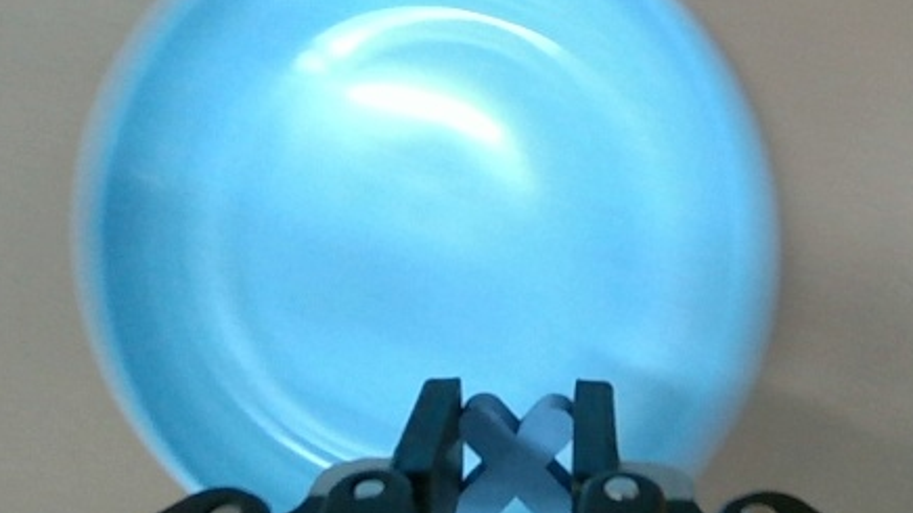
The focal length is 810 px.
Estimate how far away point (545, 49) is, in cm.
24.5
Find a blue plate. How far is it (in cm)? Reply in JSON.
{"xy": [417, 141], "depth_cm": 25.3}
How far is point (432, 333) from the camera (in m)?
0.250
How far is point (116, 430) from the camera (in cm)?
26.6
